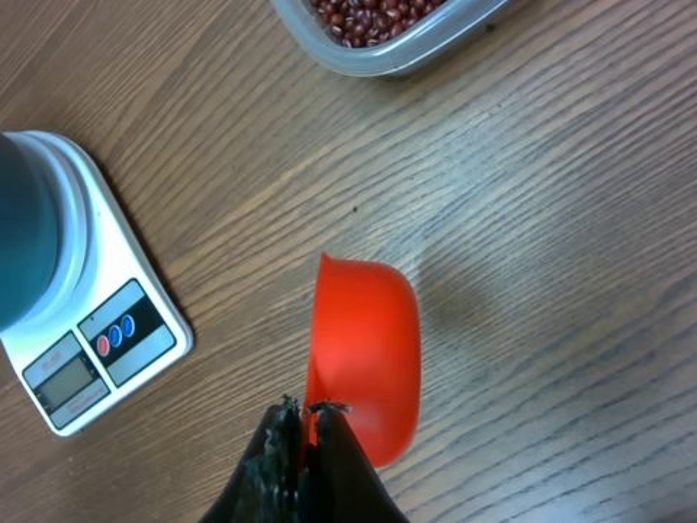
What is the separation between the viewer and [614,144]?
0.803ft

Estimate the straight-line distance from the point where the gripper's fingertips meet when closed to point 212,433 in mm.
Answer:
261

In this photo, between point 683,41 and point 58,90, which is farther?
point 58,90

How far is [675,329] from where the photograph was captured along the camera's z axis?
0.788ft

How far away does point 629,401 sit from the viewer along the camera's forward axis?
24.7 cm

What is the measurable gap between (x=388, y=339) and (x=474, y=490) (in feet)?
0.592

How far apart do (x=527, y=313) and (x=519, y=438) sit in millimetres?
69

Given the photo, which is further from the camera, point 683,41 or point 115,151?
point 115,151

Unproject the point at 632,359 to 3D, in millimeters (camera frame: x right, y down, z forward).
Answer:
(142, 49, 246)

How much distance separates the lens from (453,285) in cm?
27.1

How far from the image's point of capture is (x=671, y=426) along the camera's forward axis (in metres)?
0.242

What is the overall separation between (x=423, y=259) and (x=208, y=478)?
0.217 meters

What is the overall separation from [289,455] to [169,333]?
0.269 meters

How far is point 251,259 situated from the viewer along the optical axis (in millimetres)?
311

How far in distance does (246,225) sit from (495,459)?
8.11 inches

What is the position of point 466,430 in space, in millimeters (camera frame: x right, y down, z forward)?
(67, 96, 272)

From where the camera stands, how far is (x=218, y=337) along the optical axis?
1.053 feet

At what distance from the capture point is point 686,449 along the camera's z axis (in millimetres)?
240

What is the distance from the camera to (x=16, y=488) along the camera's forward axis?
39.0cm

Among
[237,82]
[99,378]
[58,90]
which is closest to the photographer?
[237,82]

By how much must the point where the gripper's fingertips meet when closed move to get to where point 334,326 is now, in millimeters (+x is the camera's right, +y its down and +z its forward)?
(2, -16, 41)

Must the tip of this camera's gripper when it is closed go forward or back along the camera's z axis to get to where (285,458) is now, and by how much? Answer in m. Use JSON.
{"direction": "back", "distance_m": 0.025}

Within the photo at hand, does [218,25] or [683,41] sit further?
[218,25]

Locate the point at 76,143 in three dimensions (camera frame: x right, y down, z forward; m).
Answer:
(-0.214, -0.093, 0.355)

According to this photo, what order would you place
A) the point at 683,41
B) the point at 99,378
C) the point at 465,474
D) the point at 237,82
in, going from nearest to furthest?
1. the point at 683,41
2. the point at 465,474
3. the point at 237,82
4. the point at 99,378

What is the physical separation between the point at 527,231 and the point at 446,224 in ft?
0.140

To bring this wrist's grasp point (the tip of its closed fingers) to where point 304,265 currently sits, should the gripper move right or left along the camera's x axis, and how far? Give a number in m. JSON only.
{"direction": "left", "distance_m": 0.022}
